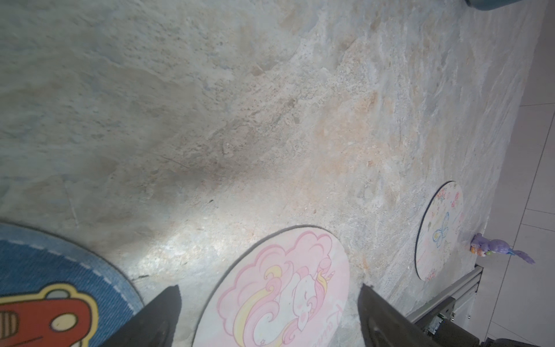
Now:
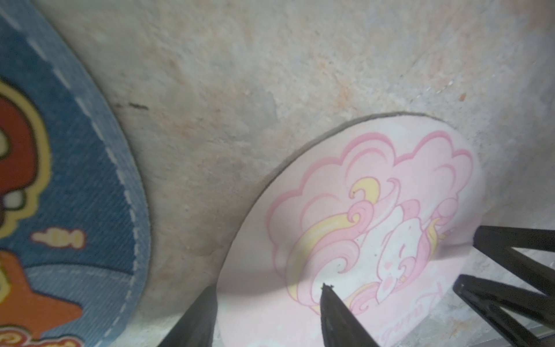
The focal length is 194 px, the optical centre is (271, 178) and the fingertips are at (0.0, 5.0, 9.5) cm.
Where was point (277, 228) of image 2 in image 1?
[223, 309]
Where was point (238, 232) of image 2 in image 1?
[201, 319]
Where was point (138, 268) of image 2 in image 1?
out of view
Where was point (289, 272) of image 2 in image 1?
[235, 331]
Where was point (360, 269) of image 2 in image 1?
[282, 314]
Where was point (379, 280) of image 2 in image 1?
[297, 316]
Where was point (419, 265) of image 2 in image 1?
[320, 299]
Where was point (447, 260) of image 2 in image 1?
[337, 290]
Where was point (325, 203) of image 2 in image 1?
[250, 287]
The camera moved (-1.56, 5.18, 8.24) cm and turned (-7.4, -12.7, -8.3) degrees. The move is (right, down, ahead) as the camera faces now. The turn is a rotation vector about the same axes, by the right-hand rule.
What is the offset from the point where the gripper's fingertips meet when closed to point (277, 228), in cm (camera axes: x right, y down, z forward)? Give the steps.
Match in image 1: (223, 309)
Lens distortion: small, but non-square pixels can throw off triangulation
Depth ≈ 9.0 cm
Right of the camera = (x - centre x) * depth / focal length = (277 - 271) * 9.0 / 194 = 0.3 cm
Down from the camera = (y - centre y) * depth / focal length = (228 - 178) * 9.0 / 194 = 2.3 cm
From the fingertips = (right, down, depth) - fingertips = (0.3, 2.3, 9.0) - (0.0, 5.0, 9.5) = (0.3, -2.7, -0.5) cm
Between the fingers? no
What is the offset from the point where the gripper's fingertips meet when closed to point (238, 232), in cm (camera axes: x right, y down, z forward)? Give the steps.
Match in image 1: (201, 319)
Lens distortion: small, but non-square pixels can throw off triangulation
Depth ≈ 8.5 cm
Right of the camera ≈ -1.4 cm
Down from the camera ≈ 2.2 cm
From the fingertips = (right, down, depth) - fingertips = (-1.4, 2.2, 8.5) - (0.0, 5.0, 9.5) = (-1.4, -2.8, -1.0) cm
Between the fingers? no
